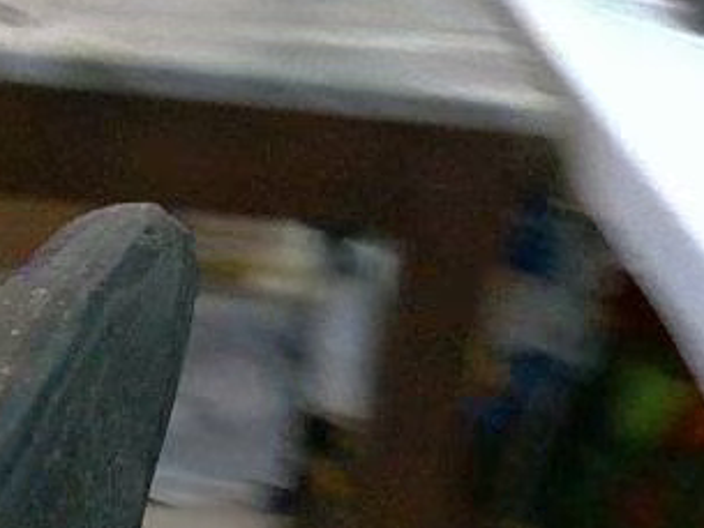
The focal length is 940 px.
### Is the point at (282, 282) or the point at (679, 157) the nearer one?
Options: the point at (679, 157) | the point at (282, 282)
the point at (679, 157)

### please estimate depth for the point at (388, 100)
Options: 271mm | 474mm
474mm

### Roughly how far is the point at (282, 282) from the point at (679, 157) in the actual scene?
Options: 1174mm | 4073mm | 2187mm | 630mm
630mm

